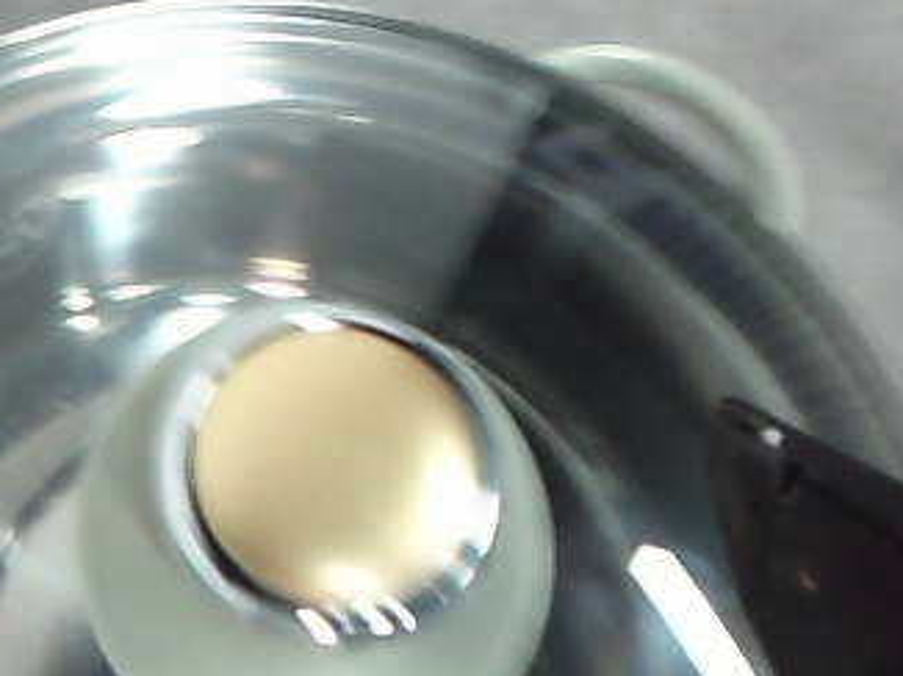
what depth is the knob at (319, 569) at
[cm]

Around 16 cm.

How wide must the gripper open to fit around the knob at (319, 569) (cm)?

Around 4 cm.

